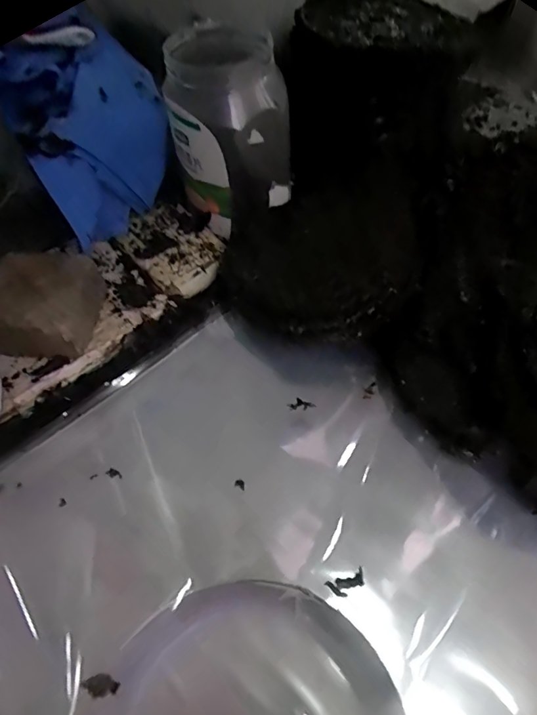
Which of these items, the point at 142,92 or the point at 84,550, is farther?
the point at 142,92

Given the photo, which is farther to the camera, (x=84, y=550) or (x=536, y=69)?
(x=536, y=69)

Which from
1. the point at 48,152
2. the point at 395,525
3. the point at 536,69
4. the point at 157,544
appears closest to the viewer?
the point at 395,525

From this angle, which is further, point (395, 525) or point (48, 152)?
point (48, 152)

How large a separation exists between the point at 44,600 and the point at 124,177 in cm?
46.6

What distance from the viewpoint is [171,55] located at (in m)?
0.477

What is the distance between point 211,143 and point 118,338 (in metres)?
0.225

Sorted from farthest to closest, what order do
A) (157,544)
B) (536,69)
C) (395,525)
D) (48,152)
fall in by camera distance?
(536,69) → (48,152) → (157,544) → (395,525)

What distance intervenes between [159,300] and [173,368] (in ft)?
0.284

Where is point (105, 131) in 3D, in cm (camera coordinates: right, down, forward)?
(-18.7, -25.9, 56.7)

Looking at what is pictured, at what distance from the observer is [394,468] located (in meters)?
0.452

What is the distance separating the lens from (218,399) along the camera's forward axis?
514 millimetres

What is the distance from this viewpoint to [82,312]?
1.694 feet

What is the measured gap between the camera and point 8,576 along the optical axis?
0.455 meters

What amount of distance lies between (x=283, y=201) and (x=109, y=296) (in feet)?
0.758

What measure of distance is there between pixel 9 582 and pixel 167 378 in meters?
0.236

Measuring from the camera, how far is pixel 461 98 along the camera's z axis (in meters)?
0.796

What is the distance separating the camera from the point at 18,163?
0.532m

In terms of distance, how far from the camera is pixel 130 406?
494 millimetres

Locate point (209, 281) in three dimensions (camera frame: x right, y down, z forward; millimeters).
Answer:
(-68, -88, 578)

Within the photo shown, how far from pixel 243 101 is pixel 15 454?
1.352 feet

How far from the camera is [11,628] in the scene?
1.524 ft

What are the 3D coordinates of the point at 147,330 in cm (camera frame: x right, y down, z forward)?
(-13.1, -2.9, 53.6)
